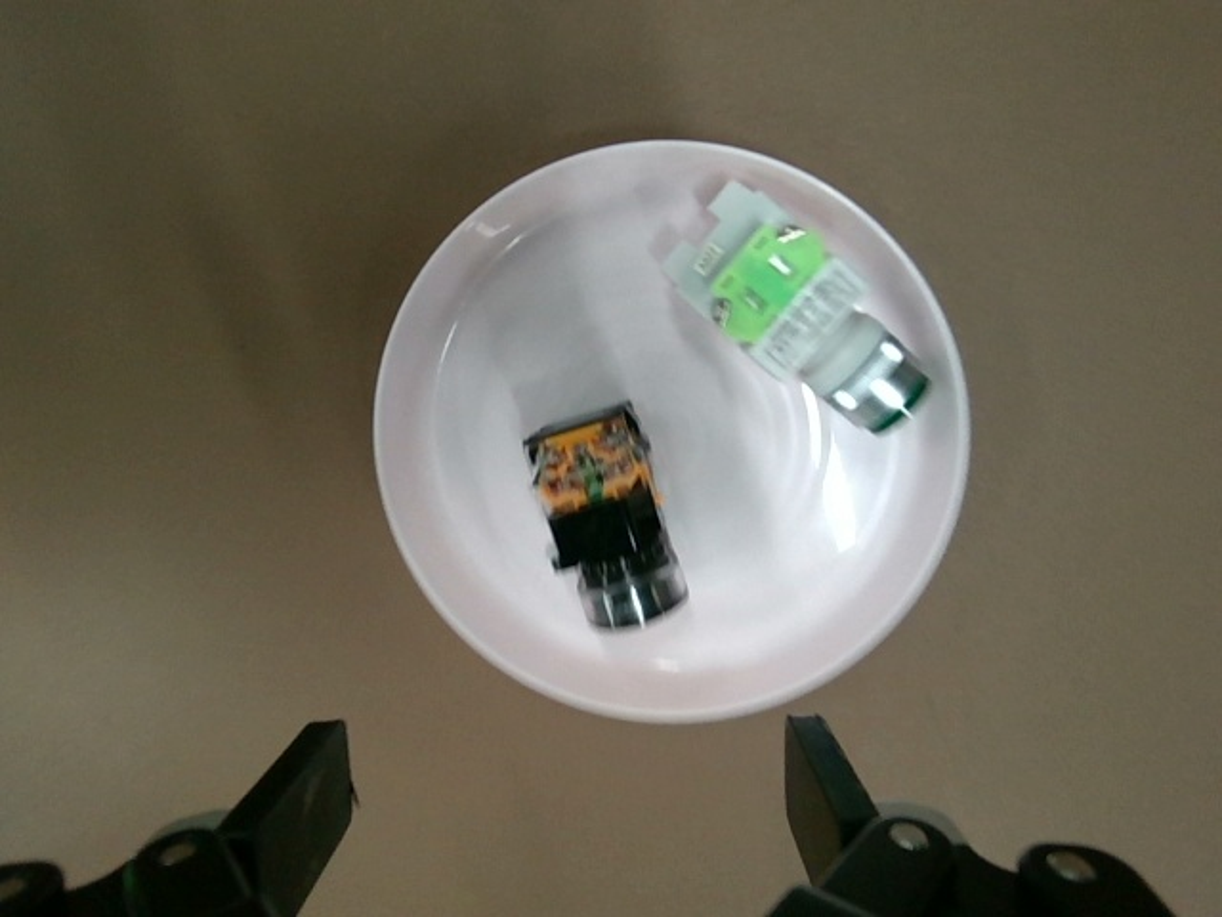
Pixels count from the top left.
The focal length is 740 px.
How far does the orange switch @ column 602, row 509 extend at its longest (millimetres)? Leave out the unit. 64
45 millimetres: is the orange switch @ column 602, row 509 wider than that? no
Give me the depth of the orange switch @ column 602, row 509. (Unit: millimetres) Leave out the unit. 224
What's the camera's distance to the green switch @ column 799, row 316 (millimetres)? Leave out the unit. 204
